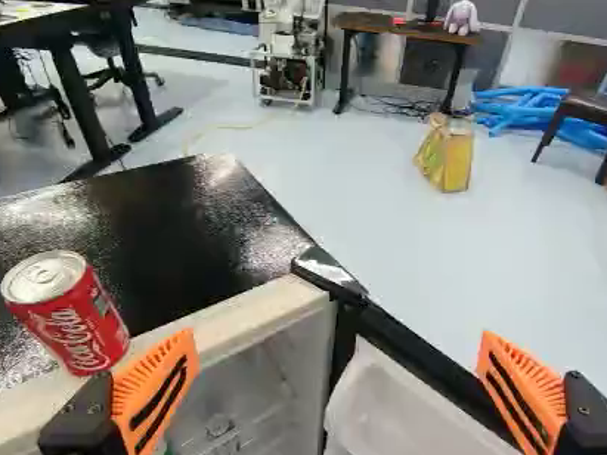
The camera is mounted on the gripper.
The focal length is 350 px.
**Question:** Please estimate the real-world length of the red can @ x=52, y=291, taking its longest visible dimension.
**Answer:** 109 millimeters

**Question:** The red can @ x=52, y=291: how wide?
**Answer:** 62 millimeters

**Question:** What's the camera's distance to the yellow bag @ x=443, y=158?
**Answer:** 2067 millimeters

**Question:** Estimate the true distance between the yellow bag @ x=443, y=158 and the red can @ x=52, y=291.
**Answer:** 2094 millimeters

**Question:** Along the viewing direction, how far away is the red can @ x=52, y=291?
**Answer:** 259 millimeters

